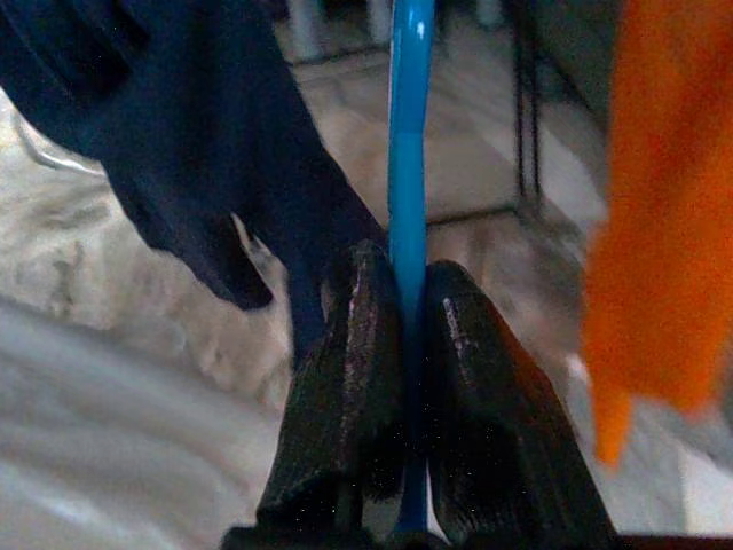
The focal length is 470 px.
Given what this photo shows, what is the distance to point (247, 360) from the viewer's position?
82.3cm

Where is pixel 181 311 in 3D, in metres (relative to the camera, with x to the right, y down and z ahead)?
(-0.366, 0.082, 0.910)

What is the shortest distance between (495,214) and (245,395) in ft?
1.893

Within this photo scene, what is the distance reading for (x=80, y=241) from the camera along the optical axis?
3.529ft

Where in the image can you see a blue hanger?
[410,162]

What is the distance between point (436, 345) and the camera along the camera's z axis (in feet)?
0.233

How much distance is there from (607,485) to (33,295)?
44.69 inches

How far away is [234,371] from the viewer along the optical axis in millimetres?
813

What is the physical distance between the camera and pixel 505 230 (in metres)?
0.904

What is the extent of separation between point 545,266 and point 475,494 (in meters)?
0.845

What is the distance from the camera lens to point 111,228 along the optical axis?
1.086m

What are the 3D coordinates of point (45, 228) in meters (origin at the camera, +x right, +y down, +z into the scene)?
(-0.788, -0.100, 1.124)

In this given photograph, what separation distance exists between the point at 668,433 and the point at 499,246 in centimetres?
40.0

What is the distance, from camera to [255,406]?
30.24 inches

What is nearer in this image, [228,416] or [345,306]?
[345,306]

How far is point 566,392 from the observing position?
2.330 ft

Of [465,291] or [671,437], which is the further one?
[671,437]

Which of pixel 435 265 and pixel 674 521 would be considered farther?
pixel 674 521
